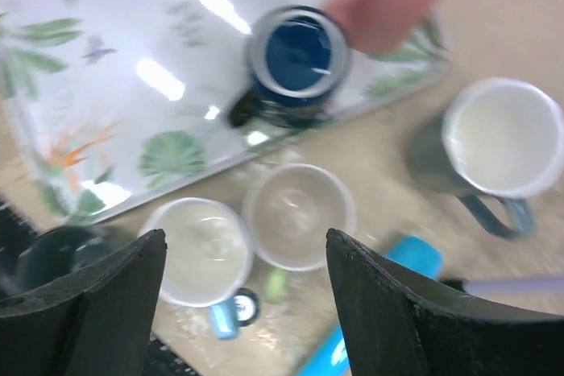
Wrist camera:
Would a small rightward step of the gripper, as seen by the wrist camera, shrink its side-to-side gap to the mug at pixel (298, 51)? yes
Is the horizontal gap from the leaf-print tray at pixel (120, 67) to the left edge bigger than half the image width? no
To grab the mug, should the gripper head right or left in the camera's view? right
